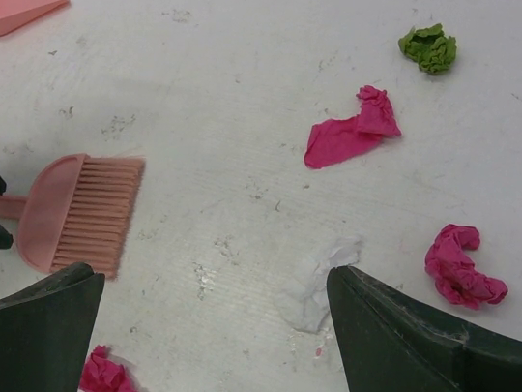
What length does the green scrap located at column 426, row 46 have in m? Roughly is fine.
0.05 m
Estimate depth: the green scrap located at column 426, row 46.
(A) 0.35 m
(B) 0.77 m
A
